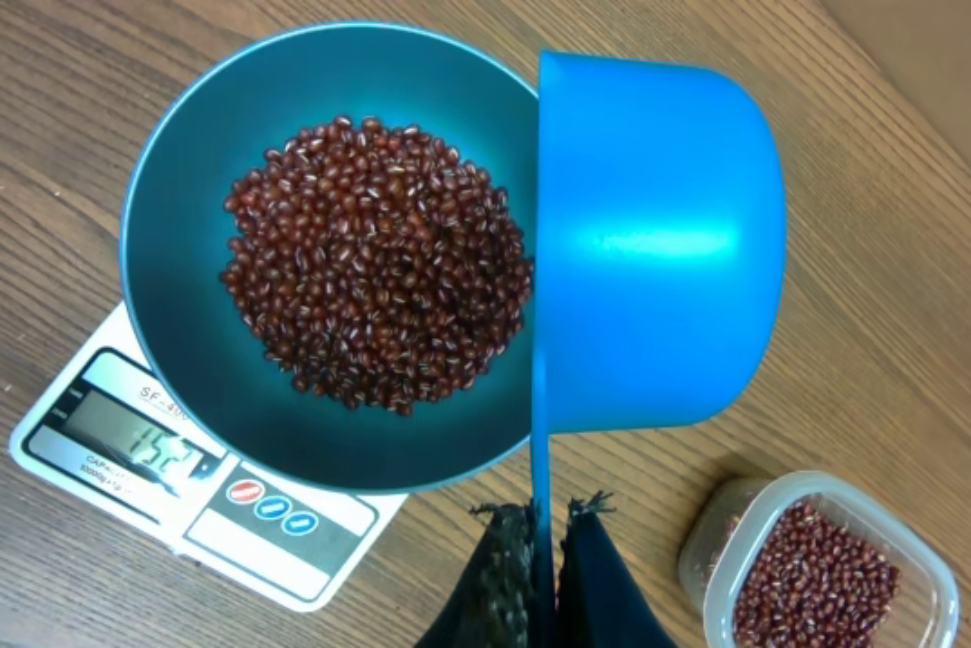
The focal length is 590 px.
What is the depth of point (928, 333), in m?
0.426
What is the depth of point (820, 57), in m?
0.393
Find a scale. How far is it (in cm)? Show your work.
Location: (103, 440)
Endpoints: (58, 375), (350, 573)
Apparent size = √((350 - 58)² + (573 - 375)²) = 353 px
True size ≈ 15.3 cm
Depth = focal length · true size / apparent size = 590 · 15.3 / 353 = 25.6 cm
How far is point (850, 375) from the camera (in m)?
0.403
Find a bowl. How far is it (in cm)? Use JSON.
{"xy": [745, 505], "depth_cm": 32.6}
